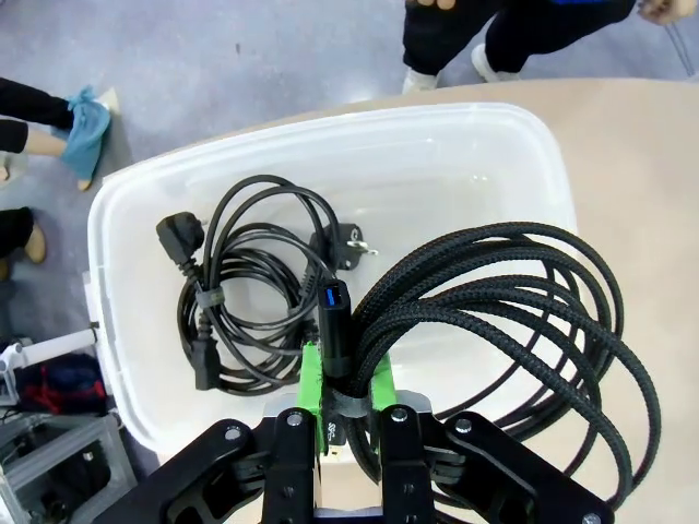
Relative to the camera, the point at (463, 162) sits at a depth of 30 cm.
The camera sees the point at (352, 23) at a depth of 119 cm.
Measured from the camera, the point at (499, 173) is 28 cm away.
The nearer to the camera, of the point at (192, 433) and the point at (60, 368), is the point at (192, 433).
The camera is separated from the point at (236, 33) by 125 cm.
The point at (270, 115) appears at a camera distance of 125 cm.
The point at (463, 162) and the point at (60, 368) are 162 cm apart.
